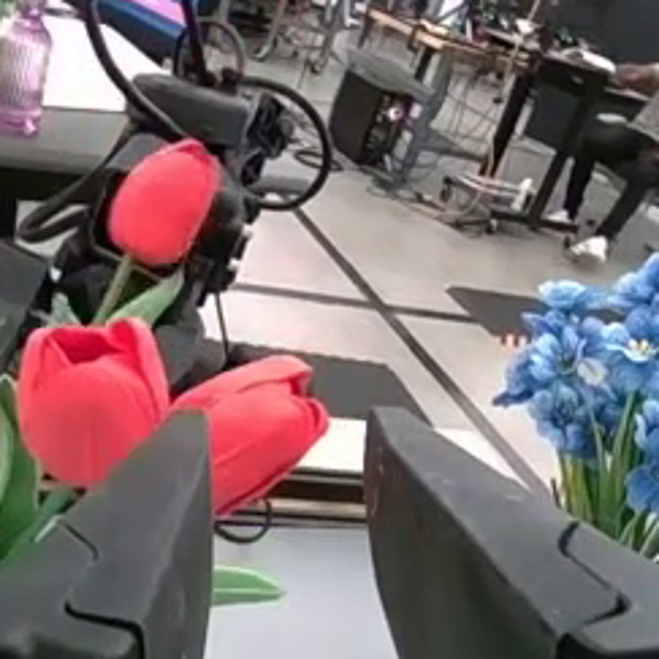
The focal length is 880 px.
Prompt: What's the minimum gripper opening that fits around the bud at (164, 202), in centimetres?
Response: Just about 3.4 cm.

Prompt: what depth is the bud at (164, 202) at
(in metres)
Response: Approximately 0.323 m.

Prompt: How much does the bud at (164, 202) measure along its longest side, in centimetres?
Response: 4.9 cm or so.

